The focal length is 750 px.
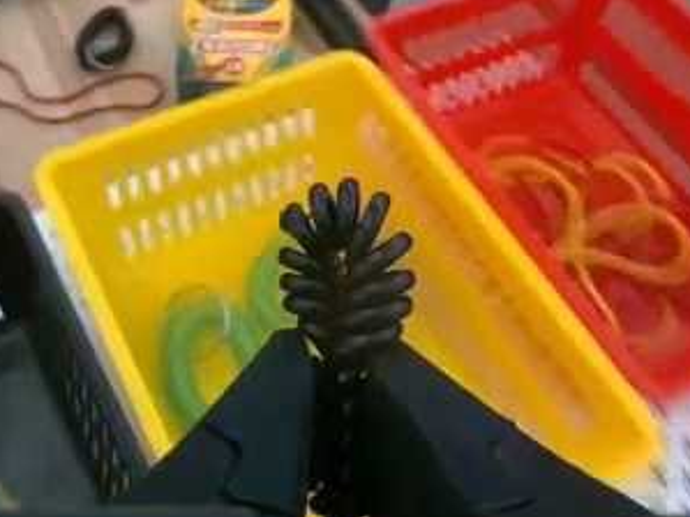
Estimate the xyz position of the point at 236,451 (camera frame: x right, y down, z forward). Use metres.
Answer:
(-0.010, 0.018, 0.069)

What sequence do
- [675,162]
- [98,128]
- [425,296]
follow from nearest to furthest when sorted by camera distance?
[425,296]
[675,162]
[98,128]

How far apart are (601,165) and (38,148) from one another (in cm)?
32.7

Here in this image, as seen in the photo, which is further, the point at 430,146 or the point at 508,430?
the point at 430,146

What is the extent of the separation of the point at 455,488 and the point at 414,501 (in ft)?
0.042

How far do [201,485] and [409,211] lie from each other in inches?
7.51

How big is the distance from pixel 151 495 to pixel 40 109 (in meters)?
0.457

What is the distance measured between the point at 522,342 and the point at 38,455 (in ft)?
0.491

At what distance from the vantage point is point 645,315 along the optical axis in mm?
267

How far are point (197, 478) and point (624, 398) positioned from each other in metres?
0.155

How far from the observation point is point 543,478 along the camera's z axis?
0.067 m

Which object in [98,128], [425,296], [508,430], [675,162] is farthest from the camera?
[98,128]

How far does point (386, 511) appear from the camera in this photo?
0.088 m

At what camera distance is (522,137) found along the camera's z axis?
304mm

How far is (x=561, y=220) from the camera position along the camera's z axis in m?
0.281

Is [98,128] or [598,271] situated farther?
[98,128]

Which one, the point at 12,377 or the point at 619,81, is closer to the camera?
the point at 12,377

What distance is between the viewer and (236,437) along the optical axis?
0.237 feet

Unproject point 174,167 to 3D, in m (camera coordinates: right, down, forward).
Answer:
(-0.055, -0.029, 0.236)

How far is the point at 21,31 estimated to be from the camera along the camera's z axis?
0.496 metres

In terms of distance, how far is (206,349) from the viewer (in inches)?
9.48

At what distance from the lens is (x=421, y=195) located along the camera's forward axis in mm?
239

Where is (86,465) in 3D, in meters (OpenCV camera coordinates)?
(-0.079, 0.063, 0.224)
